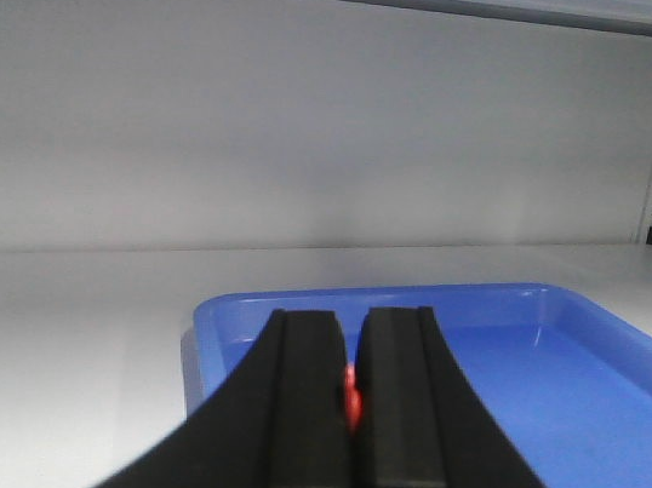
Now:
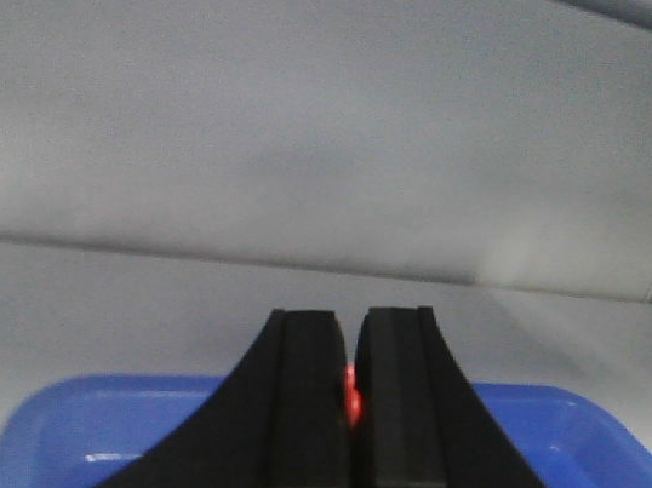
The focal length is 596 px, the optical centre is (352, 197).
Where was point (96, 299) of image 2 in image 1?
[219, 273]
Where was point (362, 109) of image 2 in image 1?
[378, 121]
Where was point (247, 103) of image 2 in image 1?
[297, 130]
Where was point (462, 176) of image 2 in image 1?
[460, 160]
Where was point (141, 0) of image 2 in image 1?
[219, 72]
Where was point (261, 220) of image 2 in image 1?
[318, 214]
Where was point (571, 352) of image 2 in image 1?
[565, 275]
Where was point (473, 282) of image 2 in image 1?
[487, 242]
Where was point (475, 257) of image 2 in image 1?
[484, 222]
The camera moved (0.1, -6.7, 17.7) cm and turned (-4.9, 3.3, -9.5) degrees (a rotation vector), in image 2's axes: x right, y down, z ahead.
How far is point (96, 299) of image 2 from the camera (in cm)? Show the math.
Same point in image 1: (219, 273)
Lens distortion: small
Corrected for the turn = (219, 273) rotated by (4.9, -3.3, 9.5) degrees = (177, 197)
Shift in y = 197 - 299 = -102 px
Pixels from centre = 197 - 197 = 0 px
Depth = (focal length * move down - pixels from centre * move ahead) / shift = (596 * (-6.7) - 0 * 17.7) / (-102) = (-3993.2 - 0) / (-102) = -3993.2 / (-102) = 39.1 cm
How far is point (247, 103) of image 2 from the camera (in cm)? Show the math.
Same point in image 1: (297, 130)
Lens distortion: small
Corrected for the turn = (297, 130) rotated by (4.9, -3.3, 9.5) degrees = (278, 66)
Shift in y = 66 - 103 = -37 px
Pixels from centre = 66 - 197 = -131 px
Depth = (focal length * move down - pixels from centre * move ahead) / shift = (596 * (-6.7) - (-131) * 17.7) / (-37) = (-3993.2 - (-2318.7)) / (-37) = -1674.5 / (-37) = 45.3 cm
